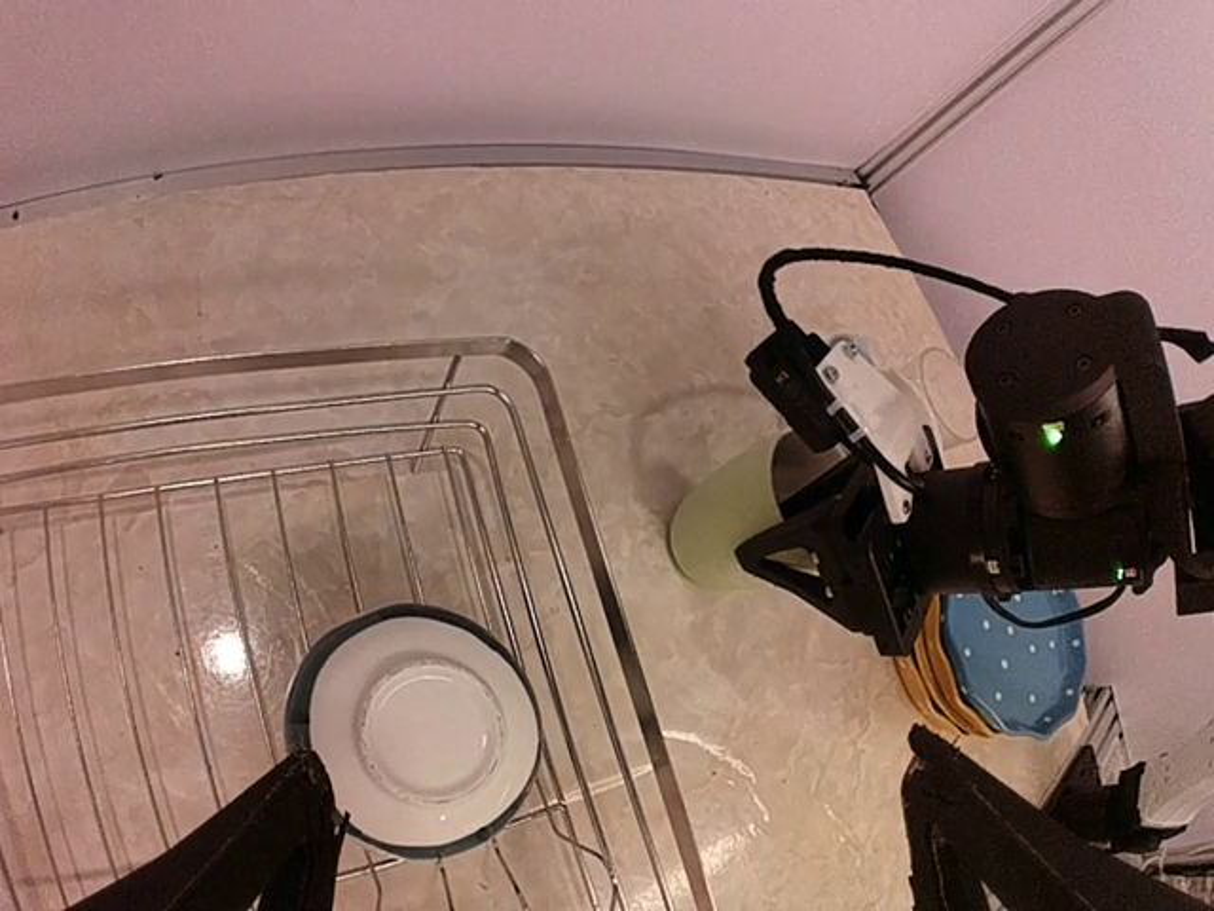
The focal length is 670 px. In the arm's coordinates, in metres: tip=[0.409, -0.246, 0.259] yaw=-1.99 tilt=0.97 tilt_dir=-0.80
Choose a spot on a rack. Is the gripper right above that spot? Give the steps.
Rack: at (203, 511)
Where the gripper would land: (411, 753)
Error right in the image ≈ -0.099 m
Error up in the image ≈ 0.106 m
Image right, in the arm's axes = (cos(yaw), sin(yaw)) = (cos(-1.99), sin(-1.99)) = (-0.407, -0.913)
Image up, in the arm's axes = (-sin(yaw), cos(yaw)) = (0.913, -0.407)
Move = error right × image right + error up × image up = -0.099 × (-0.407, -0.913) + 0.106 × (0.913, -0.407) = (0.137, 0.047) m
Goal = tip + move = (0.409, -0.246) + (0.137, 0.047) = (0.546, -0.199) m
Length of the move = √(0.137² + 0.047²) = 0.145 m
Lined up (within 0.02 m)? 0.145 ≥ 0.02, so no
